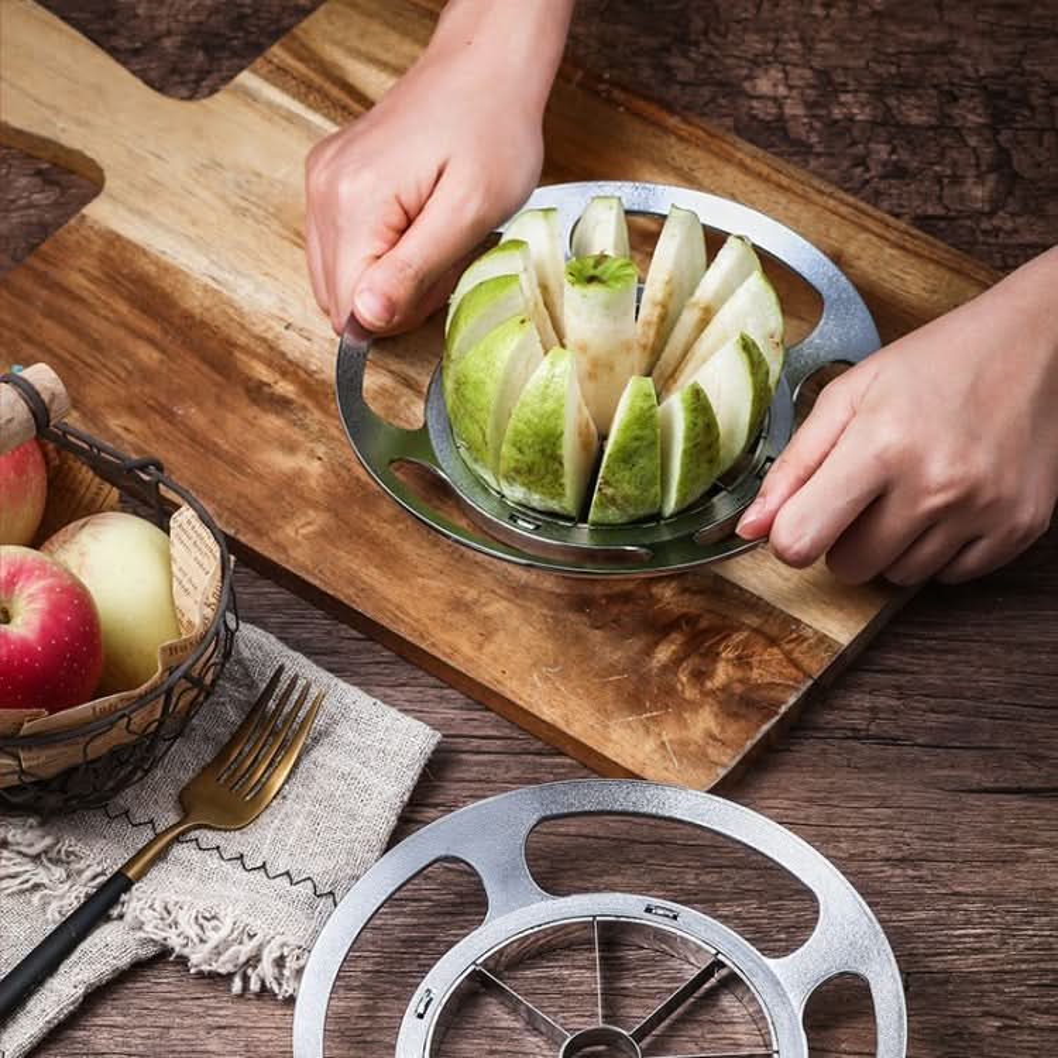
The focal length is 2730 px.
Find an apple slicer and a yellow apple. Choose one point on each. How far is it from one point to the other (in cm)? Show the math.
Apple slicer: pixel (641, 536), depth ≈ 96.9 cm
Yellow apple: pixel (123, 590), depth ≈ 91.6 cm
Difference in the image plane ≈ 17.7 cm
Depth difference = 96.9 - 91.6 = 5.3 cm
Distance = √(difference in the image plane² + depth difference²) = √(17.7² + 5.3²) = 18.5 cm
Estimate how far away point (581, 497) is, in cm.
98.1
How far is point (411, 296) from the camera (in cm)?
102.3
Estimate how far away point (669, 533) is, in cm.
96.9
